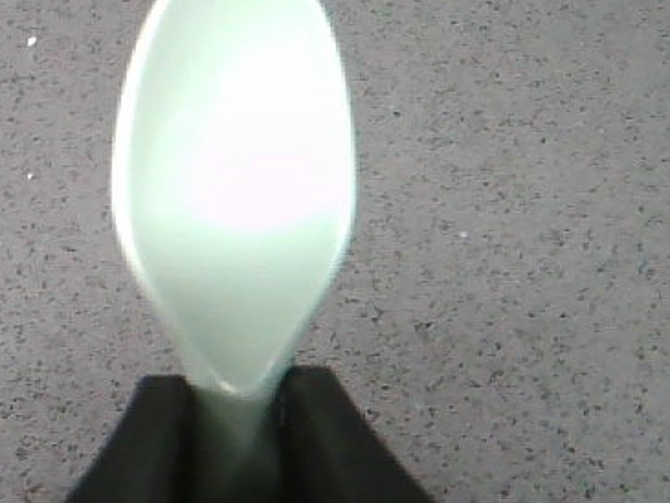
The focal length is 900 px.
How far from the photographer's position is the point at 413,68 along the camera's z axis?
17.79 inches

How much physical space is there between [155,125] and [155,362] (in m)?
0.285

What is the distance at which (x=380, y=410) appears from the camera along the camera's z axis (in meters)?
0.385

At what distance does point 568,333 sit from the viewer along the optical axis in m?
0.405

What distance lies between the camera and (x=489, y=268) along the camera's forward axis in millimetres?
414

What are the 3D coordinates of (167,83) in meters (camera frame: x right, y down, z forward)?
(-0.020, -0.021, 0.109)

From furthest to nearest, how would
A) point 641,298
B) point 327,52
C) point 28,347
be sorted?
point 641,298
point 28,347
point 327,52

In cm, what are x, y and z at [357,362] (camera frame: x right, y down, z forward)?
(0.9, 4.7, 39.2)

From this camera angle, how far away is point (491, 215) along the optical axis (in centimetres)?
42.4

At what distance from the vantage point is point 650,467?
1.267 ft

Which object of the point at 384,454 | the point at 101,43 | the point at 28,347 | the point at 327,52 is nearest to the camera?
the point at 384,454

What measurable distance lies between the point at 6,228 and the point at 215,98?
318 millimetres

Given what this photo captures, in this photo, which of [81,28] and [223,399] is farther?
[81,28]

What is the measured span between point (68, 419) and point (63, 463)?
0.018 m

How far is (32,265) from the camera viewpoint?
393mm

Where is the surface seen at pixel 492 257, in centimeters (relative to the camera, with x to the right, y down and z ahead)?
(6.9, 0.3, 41.6)

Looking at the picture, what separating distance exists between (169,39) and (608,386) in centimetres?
32.8

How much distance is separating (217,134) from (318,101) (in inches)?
0.57

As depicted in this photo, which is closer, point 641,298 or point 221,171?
point 221,171

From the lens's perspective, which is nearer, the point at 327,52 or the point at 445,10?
the point at 327,52

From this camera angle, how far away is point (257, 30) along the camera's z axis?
0.367 ft

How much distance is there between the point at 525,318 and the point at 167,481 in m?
0.331

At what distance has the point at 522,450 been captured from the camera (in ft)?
1.260
